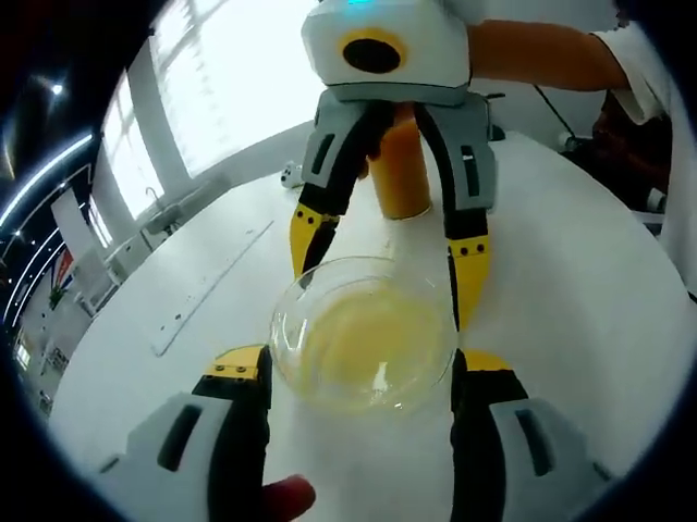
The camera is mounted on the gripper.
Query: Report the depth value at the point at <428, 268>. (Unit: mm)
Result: approximately 189 millimetres
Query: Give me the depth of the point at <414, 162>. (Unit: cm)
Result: approximately 23.5 centimetres
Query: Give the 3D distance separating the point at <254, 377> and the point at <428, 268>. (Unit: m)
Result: approximately 0.156 metres
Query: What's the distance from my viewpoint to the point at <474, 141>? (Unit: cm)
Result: approximately 9.7 centimetres
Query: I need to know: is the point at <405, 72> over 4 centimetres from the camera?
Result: yes
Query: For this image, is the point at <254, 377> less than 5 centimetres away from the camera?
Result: no
